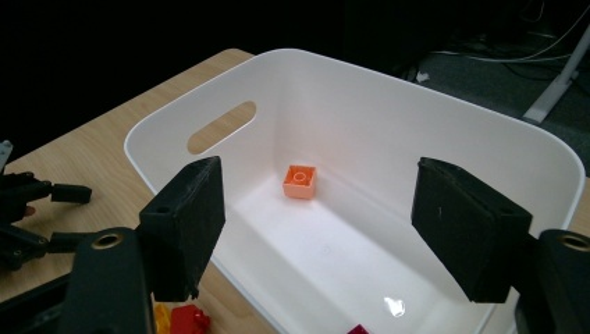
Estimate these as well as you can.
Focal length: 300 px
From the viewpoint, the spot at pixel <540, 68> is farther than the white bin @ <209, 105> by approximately 1316 mm.
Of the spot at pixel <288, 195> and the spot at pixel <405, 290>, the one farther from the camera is the spot at pixel <288, 195>.
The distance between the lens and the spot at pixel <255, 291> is 279 mm.
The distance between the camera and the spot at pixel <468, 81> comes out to 1600 mm.
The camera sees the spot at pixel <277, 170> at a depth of 371 mm.
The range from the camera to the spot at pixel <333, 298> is 267 mm.
